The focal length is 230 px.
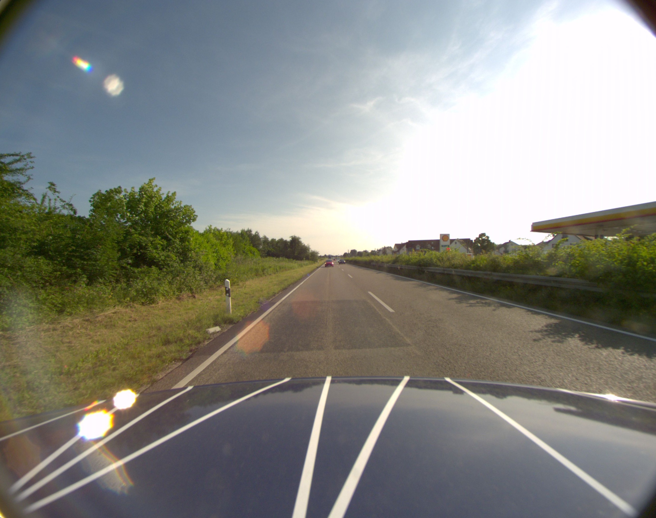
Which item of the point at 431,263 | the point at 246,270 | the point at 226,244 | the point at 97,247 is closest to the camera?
the point at 97,247

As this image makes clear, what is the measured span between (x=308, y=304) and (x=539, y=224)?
103 feet

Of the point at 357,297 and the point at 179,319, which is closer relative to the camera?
the point at 179,319

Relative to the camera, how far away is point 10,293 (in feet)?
19.8

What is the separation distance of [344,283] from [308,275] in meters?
10.6

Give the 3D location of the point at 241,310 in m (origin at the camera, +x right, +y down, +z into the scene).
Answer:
(-2.95, 1.66, 7.78)

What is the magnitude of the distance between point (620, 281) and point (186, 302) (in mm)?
13650

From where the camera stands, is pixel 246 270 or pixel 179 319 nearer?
pixel 179 319

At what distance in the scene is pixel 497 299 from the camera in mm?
8391

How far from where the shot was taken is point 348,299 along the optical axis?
920cm

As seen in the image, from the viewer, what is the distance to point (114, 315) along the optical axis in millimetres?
7239

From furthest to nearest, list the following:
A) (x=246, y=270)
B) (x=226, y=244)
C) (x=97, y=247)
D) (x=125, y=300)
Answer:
(x=226, y=244) → (x=246, y=270) → (x=97, y=247) → (x=125, y=300)

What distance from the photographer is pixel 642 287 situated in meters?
4.68

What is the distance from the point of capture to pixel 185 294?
10786 mm

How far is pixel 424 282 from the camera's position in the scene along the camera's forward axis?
13651 millimetres

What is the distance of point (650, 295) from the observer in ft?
15.2

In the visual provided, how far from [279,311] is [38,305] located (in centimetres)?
608

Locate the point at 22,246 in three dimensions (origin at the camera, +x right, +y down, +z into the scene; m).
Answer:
(-7.41, -0.35, 5.57)

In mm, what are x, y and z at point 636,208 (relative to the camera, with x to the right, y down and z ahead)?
(24393, -4206, 18278)

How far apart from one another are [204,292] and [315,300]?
663 centimetres

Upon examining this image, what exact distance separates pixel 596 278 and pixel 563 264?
11.5 feet

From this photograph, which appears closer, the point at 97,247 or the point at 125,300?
the point at 125,300

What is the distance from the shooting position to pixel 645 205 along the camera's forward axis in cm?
1777
